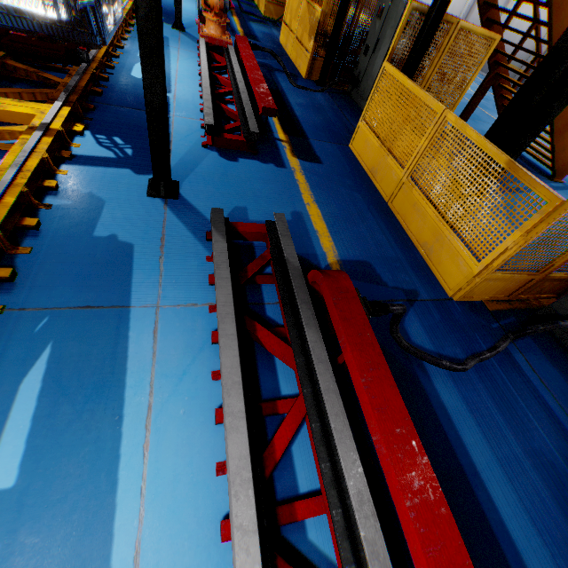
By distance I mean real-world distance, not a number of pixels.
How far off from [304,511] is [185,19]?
1311 cm

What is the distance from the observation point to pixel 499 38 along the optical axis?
16.5ft

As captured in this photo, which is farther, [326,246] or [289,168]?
[289,168]

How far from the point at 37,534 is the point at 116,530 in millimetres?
394

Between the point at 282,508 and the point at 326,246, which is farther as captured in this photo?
the point at 326,246

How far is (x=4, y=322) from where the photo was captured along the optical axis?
7.16 ft

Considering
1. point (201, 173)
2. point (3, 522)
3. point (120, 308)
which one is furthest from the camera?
point (201, 173)

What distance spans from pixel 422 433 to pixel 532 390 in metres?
1.59

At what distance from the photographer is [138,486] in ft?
5.83

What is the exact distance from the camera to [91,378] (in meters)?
2.09

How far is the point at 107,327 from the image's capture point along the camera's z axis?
7.73ft

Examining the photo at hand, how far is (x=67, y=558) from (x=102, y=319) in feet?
4.94

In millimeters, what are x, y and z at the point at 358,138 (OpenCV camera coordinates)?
(1498, -2952, 5742)

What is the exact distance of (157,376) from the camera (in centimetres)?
221

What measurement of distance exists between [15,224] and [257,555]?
3.31 m

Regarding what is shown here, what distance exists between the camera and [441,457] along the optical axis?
236 centimetres

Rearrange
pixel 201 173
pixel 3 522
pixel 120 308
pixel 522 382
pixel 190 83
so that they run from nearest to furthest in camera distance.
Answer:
pixel 3 522
pixel 120 308
pixel 522 382
pixel 201 173
pixel 190 83

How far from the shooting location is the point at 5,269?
7.80 feet

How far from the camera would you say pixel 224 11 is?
6.97 m

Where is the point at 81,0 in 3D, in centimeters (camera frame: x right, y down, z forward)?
(-266, -372, 372)

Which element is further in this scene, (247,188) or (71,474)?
(247,188)

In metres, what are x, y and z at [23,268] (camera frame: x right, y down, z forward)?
(-2.29, -0.14, 2.50)

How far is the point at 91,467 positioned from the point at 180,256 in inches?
75.1
